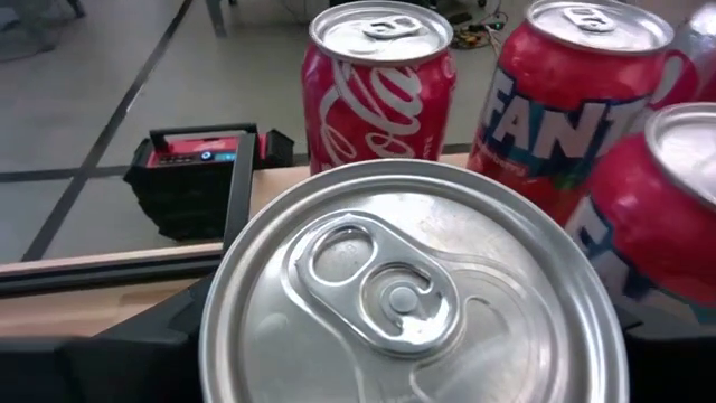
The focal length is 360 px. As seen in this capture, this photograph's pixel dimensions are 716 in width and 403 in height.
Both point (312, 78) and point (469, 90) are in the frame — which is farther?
point (469, 90)

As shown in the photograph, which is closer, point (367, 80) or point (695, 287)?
point (695, 287)

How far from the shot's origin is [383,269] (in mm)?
64

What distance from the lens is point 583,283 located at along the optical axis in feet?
0.204

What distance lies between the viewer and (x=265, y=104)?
2.083 metres

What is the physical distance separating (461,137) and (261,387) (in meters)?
1.943

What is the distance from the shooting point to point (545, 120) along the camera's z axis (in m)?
0.150

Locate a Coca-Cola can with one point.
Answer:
[380,78]

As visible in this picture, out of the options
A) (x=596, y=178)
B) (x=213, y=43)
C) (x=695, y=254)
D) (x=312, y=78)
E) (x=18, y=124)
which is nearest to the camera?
(x=695, y=254)

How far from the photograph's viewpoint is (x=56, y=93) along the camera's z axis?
217.9cm

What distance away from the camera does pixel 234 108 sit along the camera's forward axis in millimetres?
2061

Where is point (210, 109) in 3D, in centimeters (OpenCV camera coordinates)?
(-83.4, -51.8, 205.5)

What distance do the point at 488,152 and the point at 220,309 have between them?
0.156 meters

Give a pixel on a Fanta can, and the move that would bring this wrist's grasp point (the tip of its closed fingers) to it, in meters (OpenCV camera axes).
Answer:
(571, 100), offset (0.072, -0.058, 0.032)

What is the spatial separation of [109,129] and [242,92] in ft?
2.410

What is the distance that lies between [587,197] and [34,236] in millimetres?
1958

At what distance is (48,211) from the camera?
1570 mm

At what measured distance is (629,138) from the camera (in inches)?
4.35

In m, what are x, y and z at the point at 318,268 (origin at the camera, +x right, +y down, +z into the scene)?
(-0.007, 0.012, 0.066)
